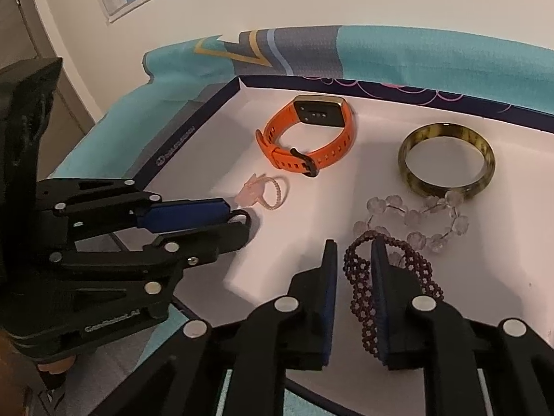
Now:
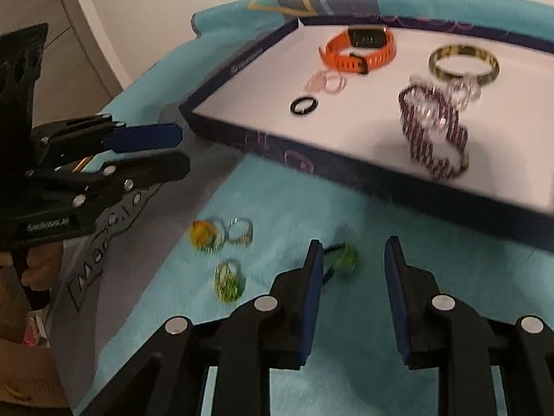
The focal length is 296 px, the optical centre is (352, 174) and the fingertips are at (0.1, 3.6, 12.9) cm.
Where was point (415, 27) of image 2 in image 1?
[382, 96]
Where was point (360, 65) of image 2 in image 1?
[306, 166]
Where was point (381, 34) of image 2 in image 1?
[336, 109]
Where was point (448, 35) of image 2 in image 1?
[426, 108]
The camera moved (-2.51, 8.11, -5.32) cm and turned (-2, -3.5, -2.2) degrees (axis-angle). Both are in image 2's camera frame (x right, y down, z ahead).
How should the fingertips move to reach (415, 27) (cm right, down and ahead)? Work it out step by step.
In image 1: (382, 96)
Lens distortion: too large to triangulate
Depth ≈ 25.9 cm
Right of the camera ≈ 6.2 cm
Down from the camera ≈ -14.4 cm
Offset = (right, down, depth) - fingertips = (6.2, -14.4, 25.9) - (0.1, 3.6, 12.9) = (6.1, -18.0, 13.0) cm
Between the fingers? no
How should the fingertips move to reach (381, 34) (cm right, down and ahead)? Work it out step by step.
In image 1: (336, 109)
Lens distortion: too large to triangulate
Depth ≈ 26.2 cm
Right of the camera ≈ 2.8 cm
Down from the camera ≈ -13.6 cm
Offset = (right, down, depth) - fingertips = (2.8, -13.6, 26.2) - (0.1, 3.6, 12.9) = (2.7, -17.2, 13.3) cm
Between the fingers? no
